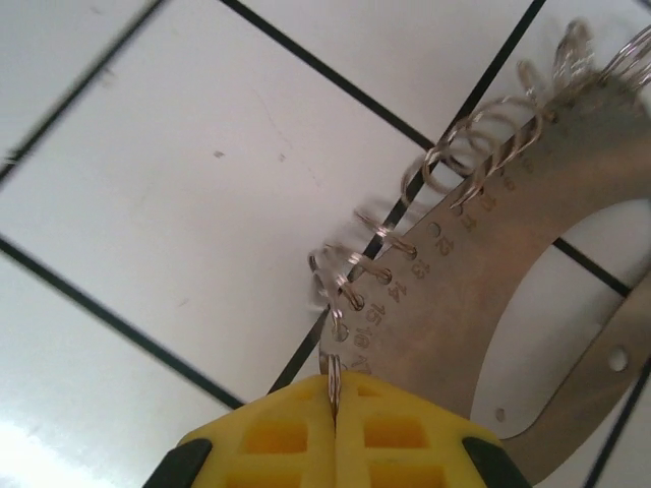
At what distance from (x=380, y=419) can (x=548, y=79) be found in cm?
13.3

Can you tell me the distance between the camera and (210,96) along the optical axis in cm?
12.4

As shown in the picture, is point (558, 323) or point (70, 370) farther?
point (558, 323)

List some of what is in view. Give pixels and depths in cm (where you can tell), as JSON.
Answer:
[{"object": "keyring", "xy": [448, 295]}, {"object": "white-tiled desk", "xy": [183, 203], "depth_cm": 11.9}]

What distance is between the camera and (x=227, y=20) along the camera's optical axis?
0.418 ft

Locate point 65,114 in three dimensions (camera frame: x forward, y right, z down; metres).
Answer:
(0.117, -0.077, -0.039)

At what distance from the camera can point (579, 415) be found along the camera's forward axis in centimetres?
12.8

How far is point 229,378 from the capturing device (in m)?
0.115

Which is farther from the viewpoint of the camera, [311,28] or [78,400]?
[311,28]

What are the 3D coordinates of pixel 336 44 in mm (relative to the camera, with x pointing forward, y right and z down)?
(131, 4, -67)

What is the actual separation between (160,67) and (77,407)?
102 mm

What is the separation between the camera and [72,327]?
0.111 metres

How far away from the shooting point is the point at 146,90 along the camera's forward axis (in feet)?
0.398

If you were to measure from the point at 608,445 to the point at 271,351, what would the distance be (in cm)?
11.3

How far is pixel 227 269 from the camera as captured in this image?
11.9 centimetres

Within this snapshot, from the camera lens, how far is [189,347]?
0.115 meters

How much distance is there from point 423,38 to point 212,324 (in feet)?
0.382
